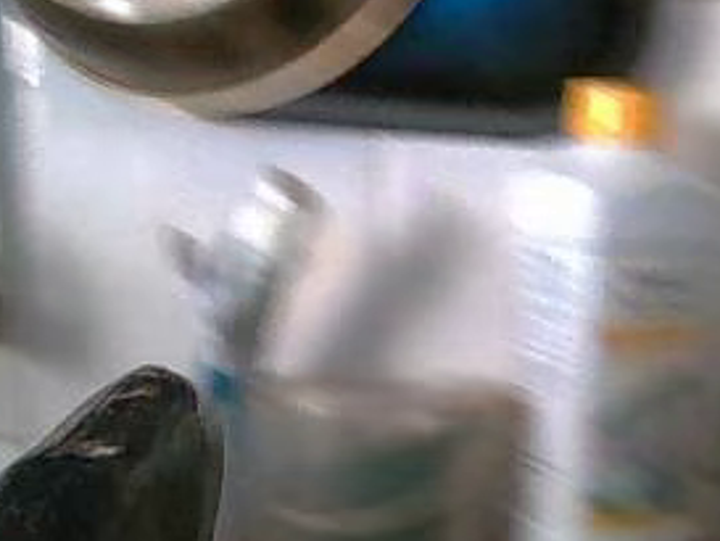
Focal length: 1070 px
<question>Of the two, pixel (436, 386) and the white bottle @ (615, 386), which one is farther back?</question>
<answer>Pixel (436, 386) is the more distant one.</answer>
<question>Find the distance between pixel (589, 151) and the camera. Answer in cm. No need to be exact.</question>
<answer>Close to 46 centimeters.</answer>
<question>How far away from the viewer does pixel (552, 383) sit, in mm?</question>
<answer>Roughly 457 millimeters from the viewpoint.</answer>
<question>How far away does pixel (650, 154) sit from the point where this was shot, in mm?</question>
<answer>Approximately 447 millimeters.</answer>
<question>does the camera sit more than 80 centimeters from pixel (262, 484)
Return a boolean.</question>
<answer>False</answer>
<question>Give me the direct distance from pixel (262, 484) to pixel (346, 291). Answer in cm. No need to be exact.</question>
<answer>They're about 13 centimeters apart.</answer>
